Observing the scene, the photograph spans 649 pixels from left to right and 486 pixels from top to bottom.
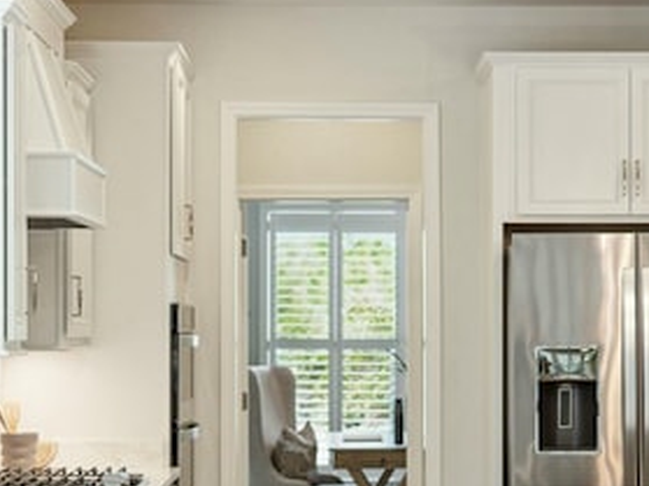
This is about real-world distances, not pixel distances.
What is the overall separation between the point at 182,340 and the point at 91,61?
1.08 metres

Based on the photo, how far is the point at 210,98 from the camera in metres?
6.46

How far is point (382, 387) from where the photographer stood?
10.4m

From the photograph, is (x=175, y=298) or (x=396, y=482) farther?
(x=396, y=482)

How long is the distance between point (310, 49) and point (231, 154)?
1.75 ft

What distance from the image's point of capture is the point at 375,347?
33.9 feet

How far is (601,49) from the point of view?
21.2 ft

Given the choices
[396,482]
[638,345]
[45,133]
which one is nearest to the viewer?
[45,133]

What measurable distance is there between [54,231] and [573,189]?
1.98 metres

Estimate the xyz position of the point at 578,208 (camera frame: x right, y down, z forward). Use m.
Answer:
(0.95, -0.13, 5.93)

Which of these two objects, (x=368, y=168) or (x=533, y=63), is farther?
(x=368, y=168)

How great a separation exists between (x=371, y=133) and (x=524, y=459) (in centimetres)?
234

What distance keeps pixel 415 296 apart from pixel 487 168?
118 cm

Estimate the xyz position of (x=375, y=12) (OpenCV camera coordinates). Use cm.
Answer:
(21, -94, 650)

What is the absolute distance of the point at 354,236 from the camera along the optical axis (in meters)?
10.4

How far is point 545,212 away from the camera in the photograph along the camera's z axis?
5.94 m

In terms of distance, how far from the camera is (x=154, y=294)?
5.78 meters

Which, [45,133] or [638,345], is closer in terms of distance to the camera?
[45,133]

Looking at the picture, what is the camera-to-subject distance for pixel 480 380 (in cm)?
638

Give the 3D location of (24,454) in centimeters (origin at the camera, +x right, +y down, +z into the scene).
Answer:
(-101, 71, 532)

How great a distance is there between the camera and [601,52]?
6289 millimetres

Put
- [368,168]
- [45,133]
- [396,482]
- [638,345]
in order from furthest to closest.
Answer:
[396,482] → [368,168] → [638,345] → [45,133]

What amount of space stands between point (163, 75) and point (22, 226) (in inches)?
63.3
